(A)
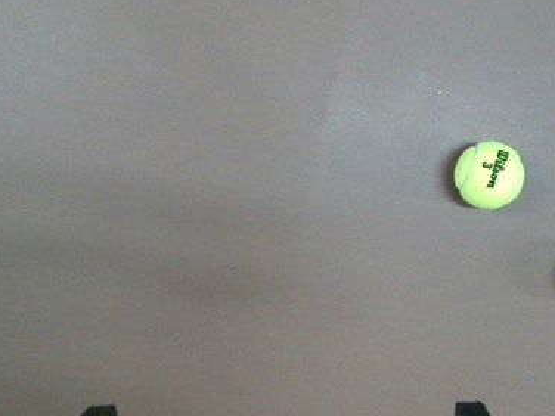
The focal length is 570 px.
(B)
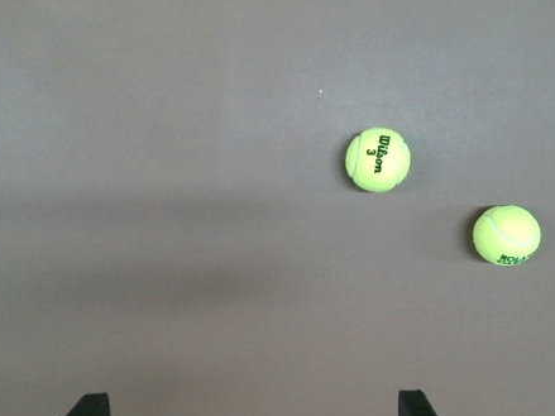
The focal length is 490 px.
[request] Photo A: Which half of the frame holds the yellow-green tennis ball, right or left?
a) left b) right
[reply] b
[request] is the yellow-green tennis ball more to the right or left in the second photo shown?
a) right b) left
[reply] a
